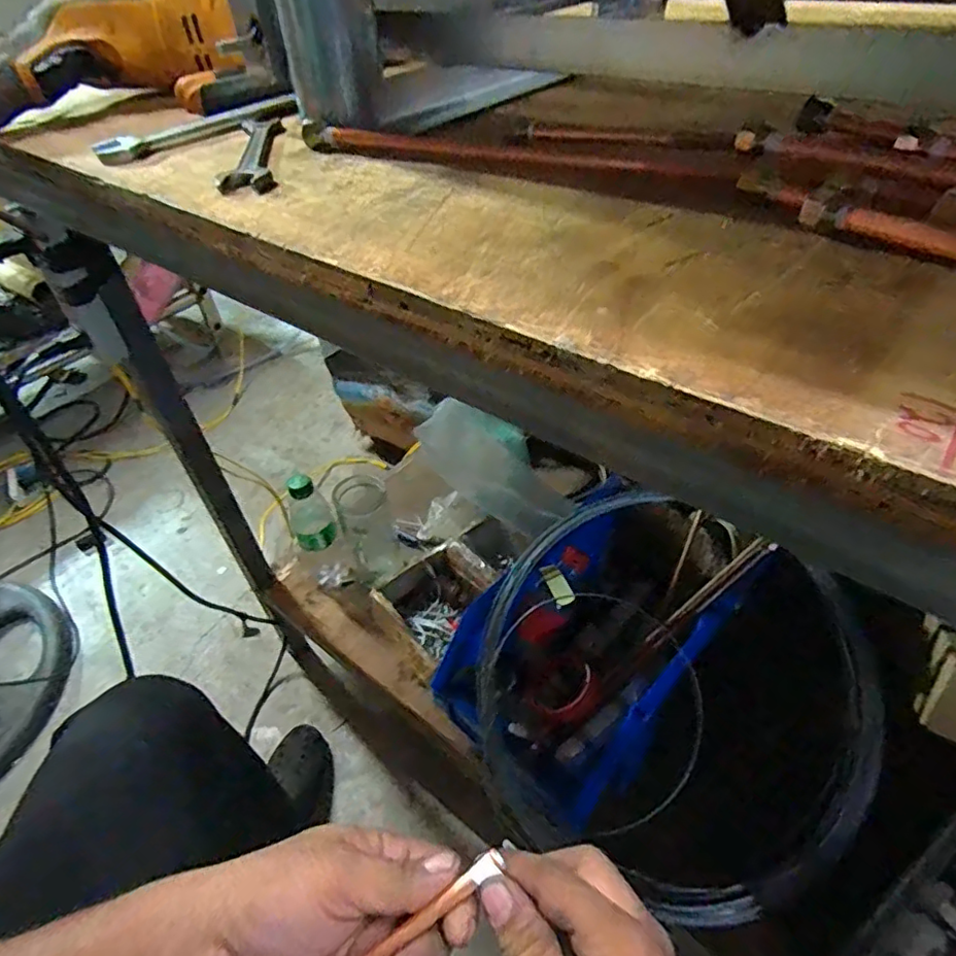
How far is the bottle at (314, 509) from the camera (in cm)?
79.3
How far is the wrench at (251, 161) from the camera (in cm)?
34.8
